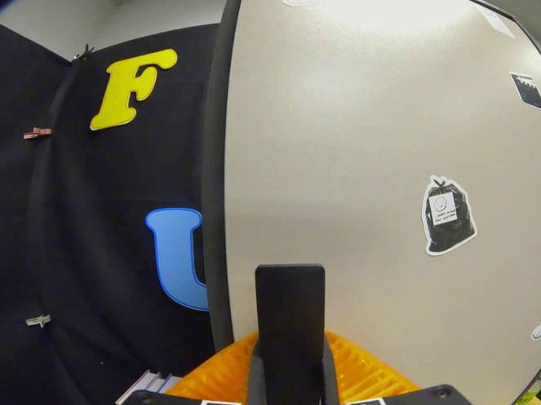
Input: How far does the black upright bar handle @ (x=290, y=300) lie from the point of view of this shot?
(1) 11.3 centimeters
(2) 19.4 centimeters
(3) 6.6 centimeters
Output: (1) 11.3 centimeters
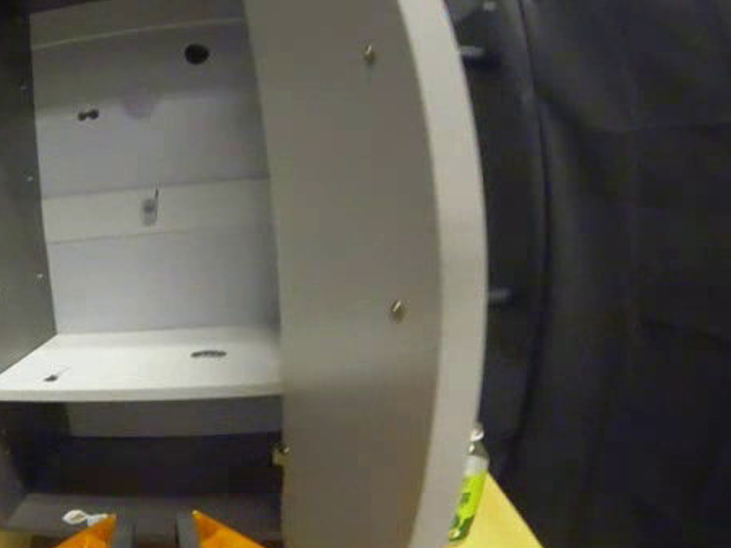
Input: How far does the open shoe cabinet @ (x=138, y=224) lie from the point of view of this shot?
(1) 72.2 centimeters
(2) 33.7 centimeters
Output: (1) 72.2 centimeters
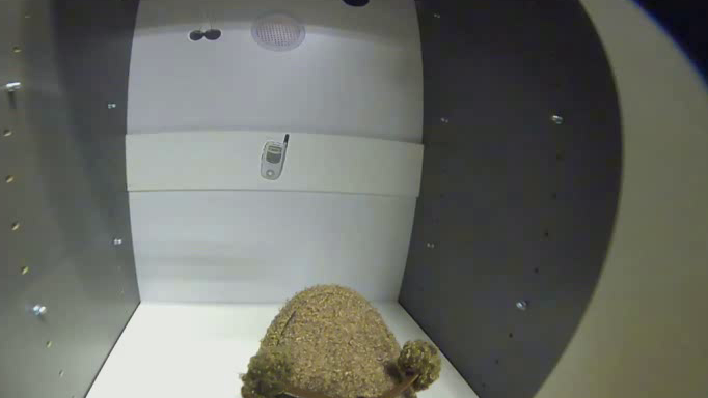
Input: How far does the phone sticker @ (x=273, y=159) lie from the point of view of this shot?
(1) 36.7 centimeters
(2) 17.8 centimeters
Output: (1) 36.7 centimeters
